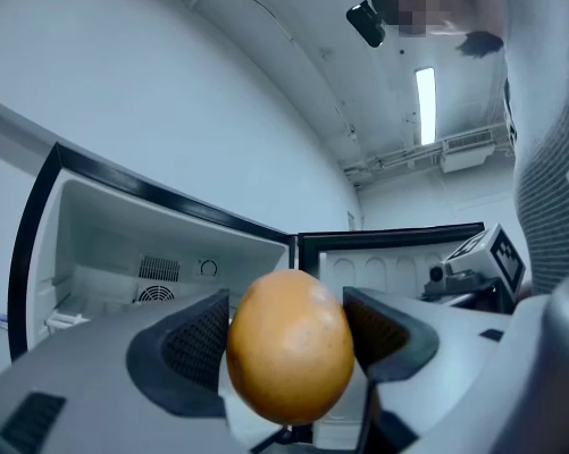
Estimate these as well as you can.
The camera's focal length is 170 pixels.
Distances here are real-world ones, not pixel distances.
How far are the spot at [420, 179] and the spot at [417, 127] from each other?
It's about 120 centimetres.
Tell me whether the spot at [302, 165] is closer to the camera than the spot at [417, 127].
Yes
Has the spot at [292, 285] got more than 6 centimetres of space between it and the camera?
Yes
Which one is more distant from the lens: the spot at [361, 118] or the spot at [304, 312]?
the spot at [361, 118]
